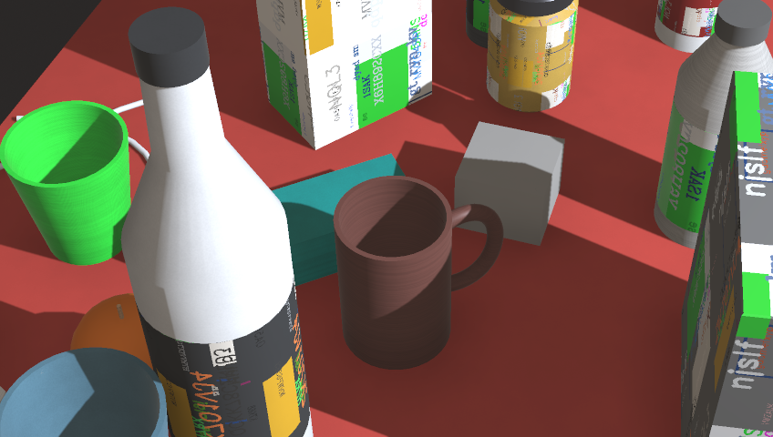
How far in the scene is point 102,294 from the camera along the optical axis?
81.3 cm

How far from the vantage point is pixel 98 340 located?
711 millimetres

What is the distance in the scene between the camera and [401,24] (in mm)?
872

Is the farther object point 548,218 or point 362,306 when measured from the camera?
point 548,218

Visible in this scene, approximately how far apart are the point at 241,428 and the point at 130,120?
0.351m

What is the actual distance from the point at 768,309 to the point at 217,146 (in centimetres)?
24.2

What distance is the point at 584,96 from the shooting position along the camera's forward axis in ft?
3.053

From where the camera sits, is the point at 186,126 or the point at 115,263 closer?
the point at 186,126

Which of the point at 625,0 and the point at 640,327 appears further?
the point at 625,0

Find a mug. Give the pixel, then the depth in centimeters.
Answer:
(404,289), 71.4 centimeters

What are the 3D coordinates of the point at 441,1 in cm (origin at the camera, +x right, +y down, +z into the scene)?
(4.3, -17.0, 101.3)

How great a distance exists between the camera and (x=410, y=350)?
75.4cm

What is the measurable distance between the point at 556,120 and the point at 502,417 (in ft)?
0.845

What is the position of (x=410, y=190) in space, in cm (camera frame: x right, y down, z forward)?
(1.4, -1.6, 74.4)

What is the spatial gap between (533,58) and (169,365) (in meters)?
0.376

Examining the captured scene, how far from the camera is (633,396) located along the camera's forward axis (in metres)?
0.748

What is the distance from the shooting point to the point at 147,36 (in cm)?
50.7

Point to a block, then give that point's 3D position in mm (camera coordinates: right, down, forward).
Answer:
(511, 179), at (78, -24, 809)

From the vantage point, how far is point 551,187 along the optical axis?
82.0cm
